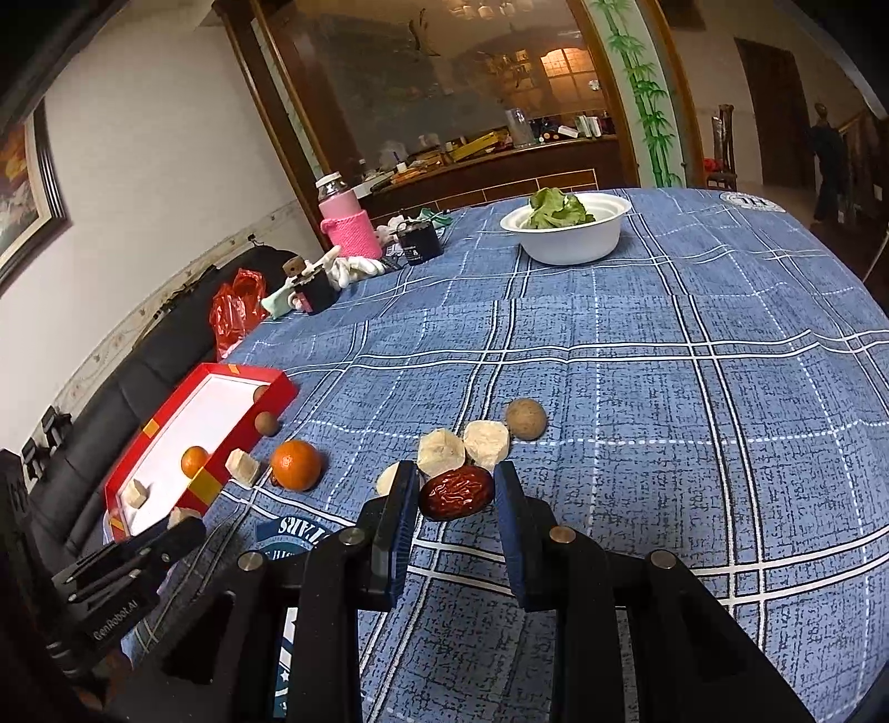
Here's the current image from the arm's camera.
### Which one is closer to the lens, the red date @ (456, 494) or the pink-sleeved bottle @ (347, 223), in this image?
the red date

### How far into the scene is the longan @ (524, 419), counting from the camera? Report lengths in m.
0.178 m

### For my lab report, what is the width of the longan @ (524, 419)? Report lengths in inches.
0.9 in

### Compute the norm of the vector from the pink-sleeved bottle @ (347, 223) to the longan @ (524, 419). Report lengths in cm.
49.4 cm

